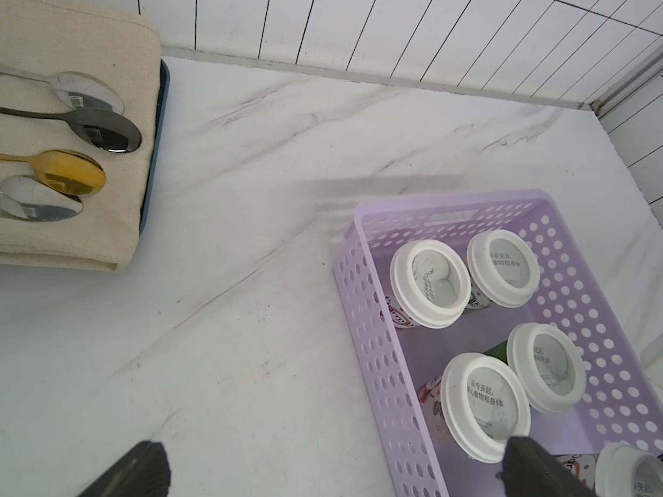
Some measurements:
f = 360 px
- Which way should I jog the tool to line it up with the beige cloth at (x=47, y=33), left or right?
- Left, that's it.
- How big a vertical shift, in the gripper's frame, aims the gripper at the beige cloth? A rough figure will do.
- You need 106 millimeters up.
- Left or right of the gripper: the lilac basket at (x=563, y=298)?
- Right, judging by the image.
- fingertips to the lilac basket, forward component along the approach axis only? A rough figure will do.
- Around 261 millimeters to go.
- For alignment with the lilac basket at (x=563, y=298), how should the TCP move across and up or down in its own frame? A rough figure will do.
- The gripper should go 260 millimeters right and 131 millimeters down.
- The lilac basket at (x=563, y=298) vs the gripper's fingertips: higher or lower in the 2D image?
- In the 2D image, the lilac basket at (x=563, y=298) appears higher than the gripper's fingertips.
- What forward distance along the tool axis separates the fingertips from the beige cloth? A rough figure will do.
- I'd say 306 millimeters.
